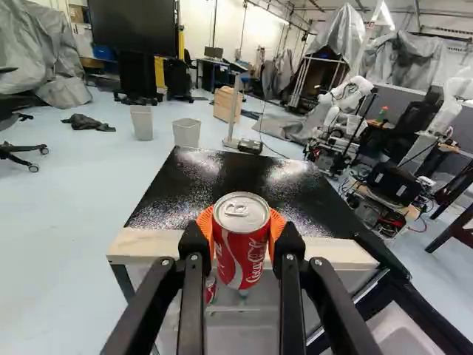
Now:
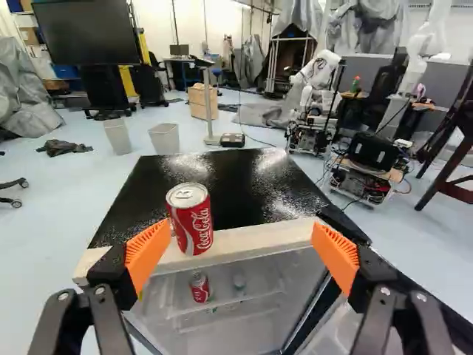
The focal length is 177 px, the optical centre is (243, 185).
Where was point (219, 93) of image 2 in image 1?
[244, 99]
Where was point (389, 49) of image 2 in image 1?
[421, 85]
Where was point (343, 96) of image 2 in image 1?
[368, 123]
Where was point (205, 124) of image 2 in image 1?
[226, 126]
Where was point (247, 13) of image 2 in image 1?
[284, 28]
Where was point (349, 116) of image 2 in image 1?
[370, 144]
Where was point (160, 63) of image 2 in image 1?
[192, 61]
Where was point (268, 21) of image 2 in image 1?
[303, 39]
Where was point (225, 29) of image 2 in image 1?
[260, 40]
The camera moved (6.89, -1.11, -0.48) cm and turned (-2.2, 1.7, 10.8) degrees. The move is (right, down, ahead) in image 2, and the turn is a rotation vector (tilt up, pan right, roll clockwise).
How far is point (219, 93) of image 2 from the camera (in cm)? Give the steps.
In image 1: (244, 99)
Lens distortion: small
Corrected for the turn = (244, 99) rotated by (2.2, -1.7, -10.8) degrees = (222, 92)
Parallax in x = 222 - 219 = 3 px, too small to triangulate
Estimated depth ≈ 605.2 cm
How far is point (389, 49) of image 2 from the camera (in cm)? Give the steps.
In image 1: (421, 85)
Lens distortion: too large to triangulate
Estimated depth ≈ 293.9 cm
